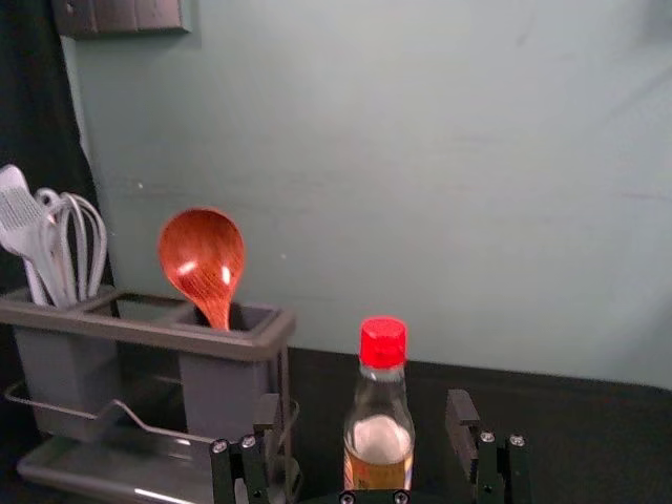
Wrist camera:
Query: Compute the depth of the bottle @ (x=380, y=435) in camera coordinates. [cm] A rough figure will do. Answer in JSON.
Result: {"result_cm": 26}
Query: Compute the depth of point (x=349, y=333) in camera coordinates. [cm] A rough figure will do. Answer in JSON.
Result: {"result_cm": 90}
Query: Compute the depth of point (x=652, y=380) in camera coordinates. [cm] A rough figure will do. Answer in JSON.
Result: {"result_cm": 80}
Query: Compute the depth of point (x=83, y=332) in camera coordinates. [cm] A rough figure will do. Answer in JSON.
Result: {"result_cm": 29}
